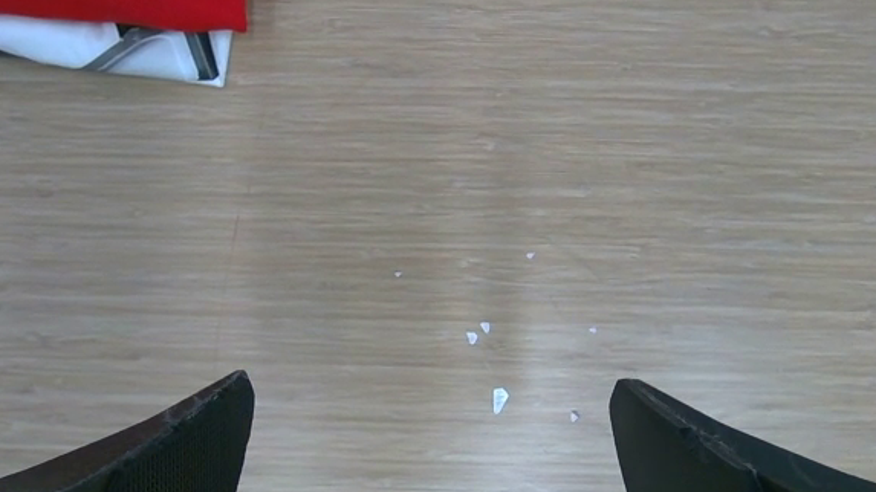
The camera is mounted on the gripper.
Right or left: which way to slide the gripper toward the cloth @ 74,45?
With respect to the fingers, the cloth @ 74,45 is located on the left.
